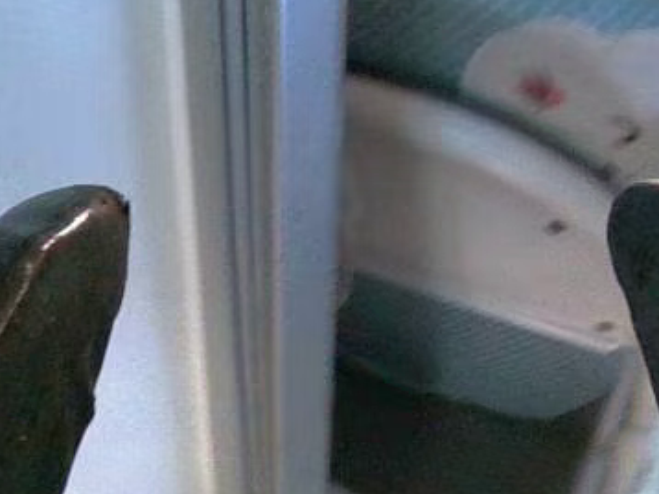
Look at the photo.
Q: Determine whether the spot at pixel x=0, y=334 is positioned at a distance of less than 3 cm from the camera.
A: No.
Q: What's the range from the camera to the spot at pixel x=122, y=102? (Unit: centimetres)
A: 20.7 cm.
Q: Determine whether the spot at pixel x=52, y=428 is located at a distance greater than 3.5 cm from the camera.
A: Yes.
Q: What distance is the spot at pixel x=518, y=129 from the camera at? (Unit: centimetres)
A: 34.1 cm.
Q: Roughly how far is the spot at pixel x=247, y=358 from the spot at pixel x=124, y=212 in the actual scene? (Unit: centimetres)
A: 14.6 cm.
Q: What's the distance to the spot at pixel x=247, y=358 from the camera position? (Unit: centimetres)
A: 24.2 cm.
